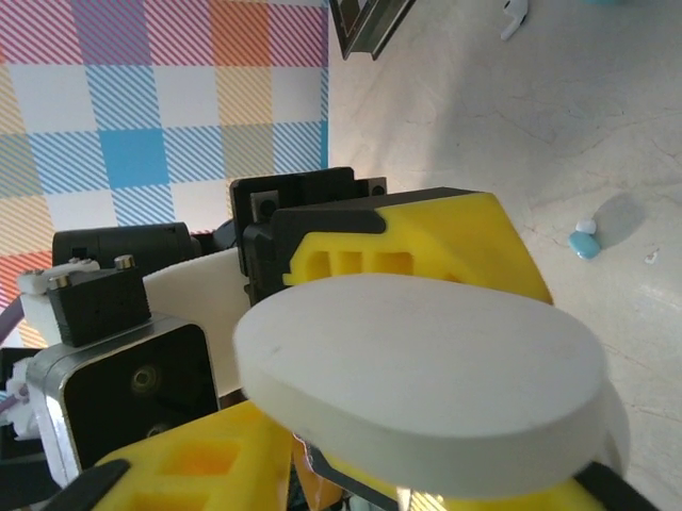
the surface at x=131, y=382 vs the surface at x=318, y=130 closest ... The surface at x=131, y=382
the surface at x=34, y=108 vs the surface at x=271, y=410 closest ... The surface at x=271, y=410
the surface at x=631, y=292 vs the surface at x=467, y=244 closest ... The surface at x=467, y=244
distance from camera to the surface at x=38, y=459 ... 373 millimeters
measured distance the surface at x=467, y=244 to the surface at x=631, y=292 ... 242 millimeters
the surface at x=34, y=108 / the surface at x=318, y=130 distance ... 416 millimeters
